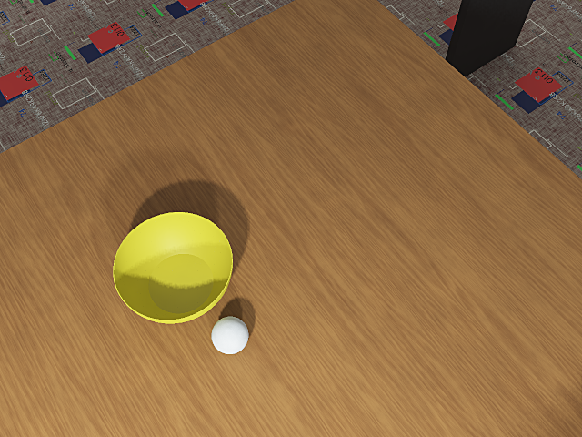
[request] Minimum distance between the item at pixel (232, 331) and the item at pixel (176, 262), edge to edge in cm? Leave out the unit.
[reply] 2.1
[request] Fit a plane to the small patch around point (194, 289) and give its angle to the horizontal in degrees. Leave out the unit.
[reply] 0
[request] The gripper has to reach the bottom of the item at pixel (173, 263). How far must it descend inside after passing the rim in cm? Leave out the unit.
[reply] 7.4
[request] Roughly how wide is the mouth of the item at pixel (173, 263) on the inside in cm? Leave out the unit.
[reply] 18.1
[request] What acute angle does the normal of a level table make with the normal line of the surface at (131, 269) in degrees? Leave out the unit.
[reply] 59
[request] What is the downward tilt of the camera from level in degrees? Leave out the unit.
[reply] 61
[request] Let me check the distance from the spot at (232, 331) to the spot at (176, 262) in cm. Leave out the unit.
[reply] 18.2
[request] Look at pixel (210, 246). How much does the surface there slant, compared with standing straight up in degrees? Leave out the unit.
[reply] 34
